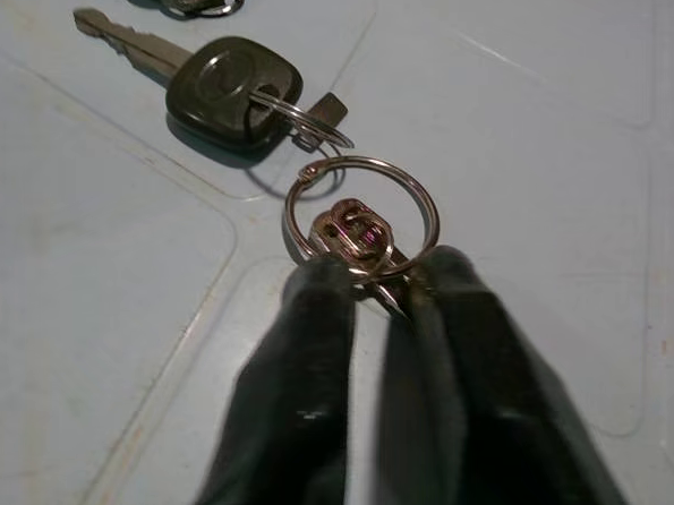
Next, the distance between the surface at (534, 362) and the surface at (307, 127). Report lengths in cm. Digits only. 8.3
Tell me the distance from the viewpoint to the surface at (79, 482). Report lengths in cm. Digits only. 8.1
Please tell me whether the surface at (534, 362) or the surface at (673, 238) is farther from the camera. surface at (673, 238)
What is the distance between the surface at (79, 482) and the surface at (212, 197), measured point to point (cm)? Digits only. 6.5
